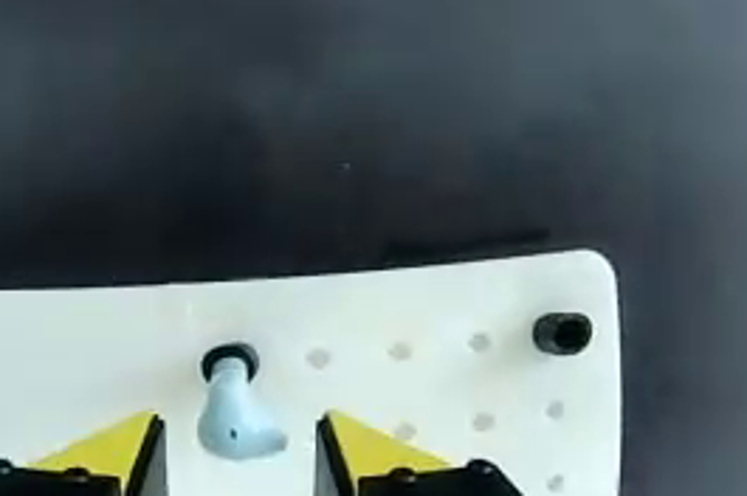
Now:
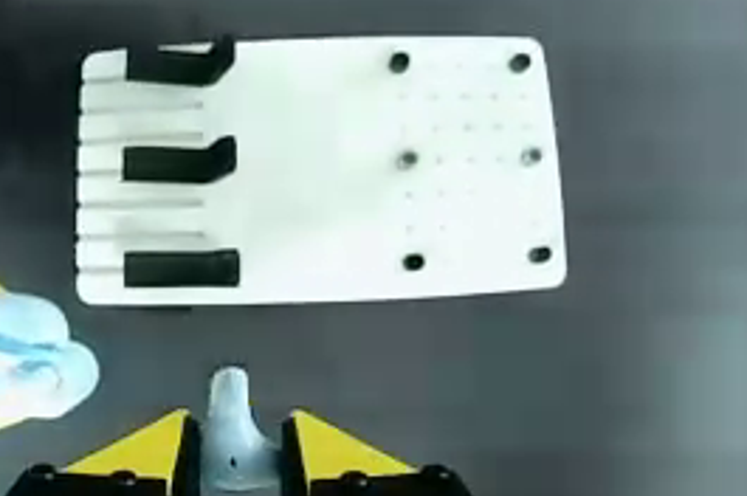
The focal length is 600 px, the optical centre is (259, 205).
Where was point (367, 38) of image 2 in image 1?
[159, 284]
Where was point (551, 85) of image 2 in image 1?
[621, 358]
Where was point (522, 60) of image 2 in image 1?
[563, 326]
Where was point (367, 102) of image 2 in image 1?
hidden
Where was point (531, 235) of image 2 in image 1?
out of view
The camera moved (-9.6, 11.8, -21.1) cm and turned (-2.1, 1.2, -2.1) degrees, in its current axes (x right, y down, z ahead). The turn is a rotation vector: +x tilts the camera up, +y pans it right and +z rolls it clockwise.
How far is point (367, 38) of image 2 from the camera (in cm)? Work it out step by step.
In image 1: (159, 284)
Lens distortion: too large to triangulate
Estimated depth: about 35.9 cm
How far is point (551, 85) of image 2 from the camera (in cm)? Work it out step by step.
In image 1: (621, 358)
Lens distortion: too large to triangulate
Estimated depth: about 35.1 cm
